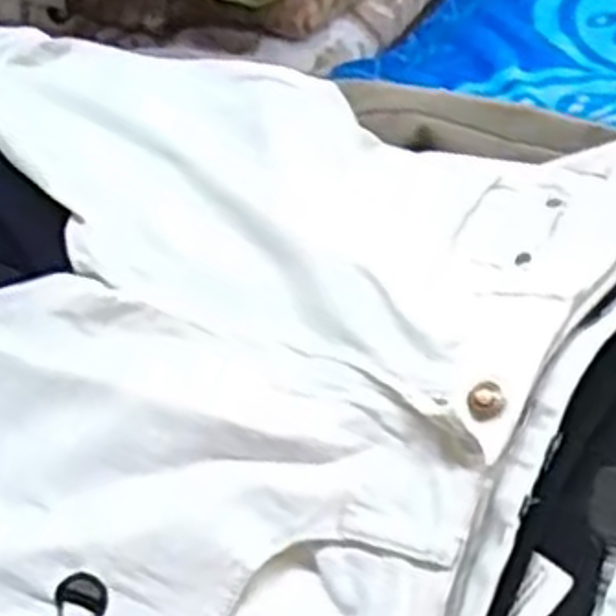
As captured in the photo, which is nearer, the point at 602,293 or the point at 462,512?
the point at 462,512

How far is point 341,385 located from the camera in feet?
1.822

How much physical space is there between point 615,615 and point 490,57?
25.82 inches

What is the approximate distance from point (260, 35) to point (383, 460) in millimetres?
557

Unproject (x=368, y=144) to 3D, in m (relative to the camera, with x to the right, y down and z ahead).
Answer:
(0.040, -0.108, 0.736)

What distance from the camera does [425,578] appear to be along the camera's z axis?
1.596 feet

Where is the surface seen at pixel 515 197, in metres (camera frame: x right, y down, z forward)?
(0.121, -0.064, 0.650)

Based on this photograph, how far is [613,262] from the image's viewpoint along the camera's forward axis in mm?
576

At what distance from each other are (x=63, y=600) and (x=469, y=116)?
15.61 inches

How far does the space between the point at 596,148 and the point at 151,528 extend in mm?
348

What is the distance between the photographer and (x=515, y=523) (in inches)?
19.70

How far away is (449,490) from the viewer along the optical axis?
498mm

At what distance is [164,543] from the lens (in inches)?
21.04

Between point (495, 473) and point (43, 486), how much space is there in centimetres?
22.4

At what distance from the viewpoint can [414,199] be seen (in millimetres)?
665

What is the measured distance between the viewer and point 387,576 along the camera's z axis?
50.2 cm

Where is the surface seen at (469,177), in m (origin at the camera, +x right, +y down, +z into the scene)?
(0.099, -0.080, 0.680)

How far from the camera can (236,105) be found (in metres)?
0.738

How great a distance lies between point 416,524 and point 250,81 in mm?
364
